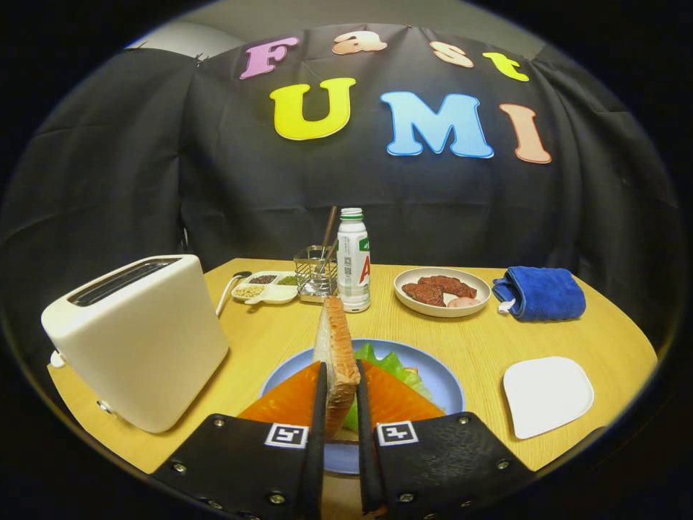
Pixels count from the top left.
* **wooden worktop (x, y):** (491, 335)
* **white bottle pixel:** (352, 261)
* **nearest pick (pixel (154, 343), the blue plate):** pixel (154, 343)
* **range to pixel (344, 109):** 63.5 centimeters
